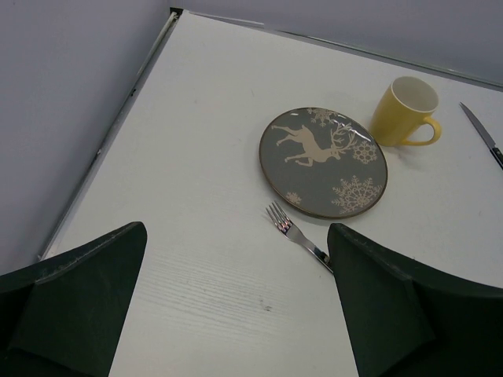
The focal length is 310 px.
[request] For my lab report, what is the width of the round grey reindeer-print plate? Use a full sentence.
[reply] The estimated width of the round grey reindeer-print plate is 21 cm.
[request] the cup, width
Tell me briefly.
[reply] The cup measures 9 cm across.
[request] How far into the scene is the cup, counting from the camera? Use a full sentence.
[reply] Looking through the camera, the cup is about 50 cm away.
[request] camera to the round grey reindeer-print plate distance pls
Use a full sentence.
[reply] The round grey reindeer-print plate lies at roughly 51 cm from the camera.
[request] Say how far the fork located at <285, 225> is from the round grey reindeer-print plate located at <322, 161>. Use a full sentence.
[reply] The straight-line distance between the fork located at <285, 225> and the round grey reindeer-print plate located at <322, 161> is 13 cm.
